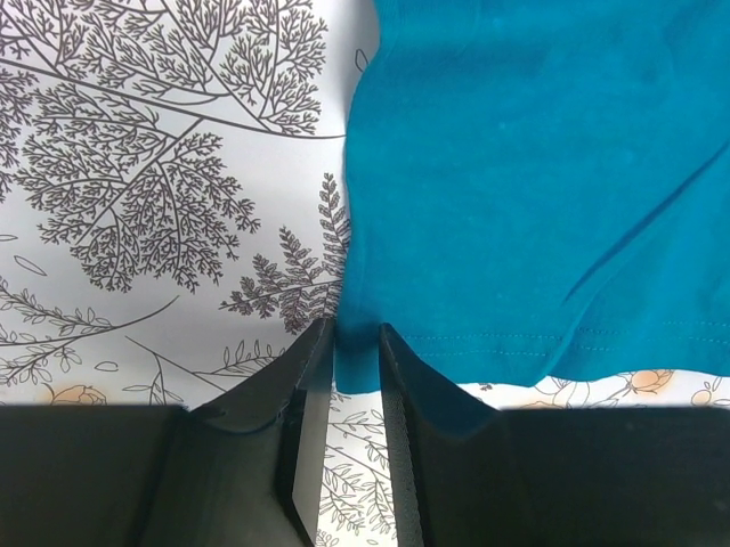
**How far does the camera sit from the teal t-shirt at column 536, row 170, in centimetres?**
about 13.8 cm

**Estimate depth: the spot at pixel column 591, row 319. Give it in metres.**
about 0.163 m

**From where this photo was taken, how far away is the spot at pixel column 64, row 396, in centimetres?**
about 14.7 cm

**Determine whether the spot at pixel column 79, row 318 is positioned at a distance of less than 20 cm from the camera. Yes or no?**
yes

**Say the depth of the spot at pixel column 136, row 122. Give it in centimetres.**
about 11.8 cm

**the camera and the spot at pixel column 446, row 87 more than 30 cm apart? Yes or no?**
no

